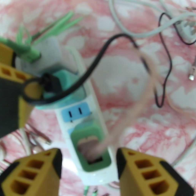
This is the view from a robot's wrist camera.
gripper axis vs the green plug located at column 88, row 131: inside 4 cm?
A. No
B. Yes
B
